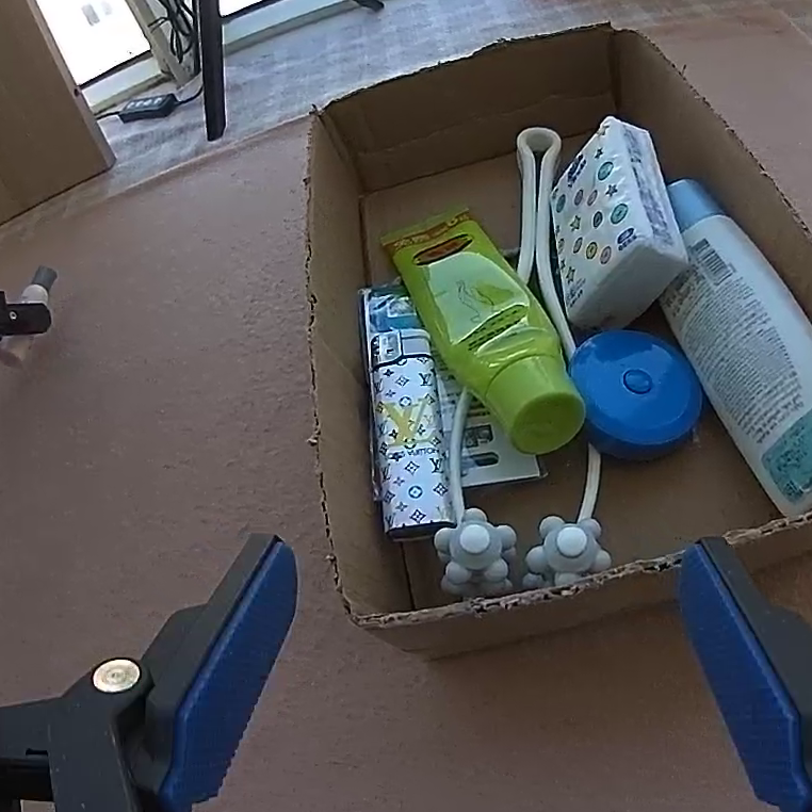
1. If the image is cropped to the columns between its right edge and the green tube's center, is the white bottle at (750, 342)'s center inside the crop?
yes
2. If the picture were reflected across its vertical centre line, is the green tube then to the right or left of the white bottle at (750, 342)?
right
